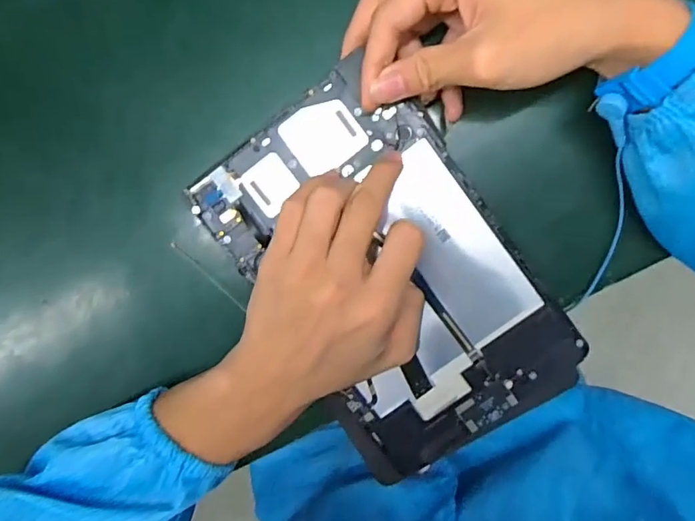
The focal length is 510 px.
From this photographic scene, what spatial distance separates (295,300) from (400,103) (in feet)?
0.45

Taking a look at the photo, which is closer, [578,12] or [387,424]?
[578,12]

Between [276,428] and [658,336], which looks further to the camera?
[658,336]

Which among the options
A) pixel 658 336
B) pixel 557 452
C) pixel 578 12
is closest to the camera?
pixel 578 12

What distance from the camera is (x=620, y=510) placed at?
278mm

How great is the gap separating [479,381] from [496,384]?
11 millimetres

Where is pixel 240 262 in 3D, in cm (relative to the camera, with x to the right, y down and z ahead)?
(-6.9, 0.2, 33.0)

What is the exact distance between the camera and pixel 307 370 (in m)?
0.29

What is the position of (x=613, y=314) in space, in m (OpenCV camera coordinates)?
(0.599, 0.122, 1.156)

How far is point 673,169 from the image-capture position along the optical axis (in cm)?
28.4

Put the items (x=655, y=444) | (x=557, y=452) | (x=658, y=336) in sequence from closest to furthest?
(x=655, y=444), (x=557, y=452), (x=658, y=336)

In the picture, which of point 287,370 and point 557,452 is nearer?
point 287,370

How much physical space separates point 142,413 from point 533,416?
26.4cm

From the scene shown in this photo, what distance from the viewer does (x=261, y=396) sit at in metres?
0.29

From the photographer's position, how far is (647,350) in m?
1.11

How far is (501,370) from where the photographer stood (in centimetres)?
33.3

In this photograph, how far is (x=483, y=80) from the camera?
26.5cm

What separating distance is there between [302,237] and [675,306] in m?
1.08

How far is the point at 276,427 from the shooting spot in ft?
1.01

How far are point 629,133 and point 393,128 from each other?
0.450ft

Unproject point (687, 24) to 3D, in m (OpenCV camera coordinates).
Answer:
(0.167, -0.116, 0.252)

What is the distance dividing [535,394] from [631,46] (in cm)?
21.0

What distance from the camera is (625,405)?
0.33 m
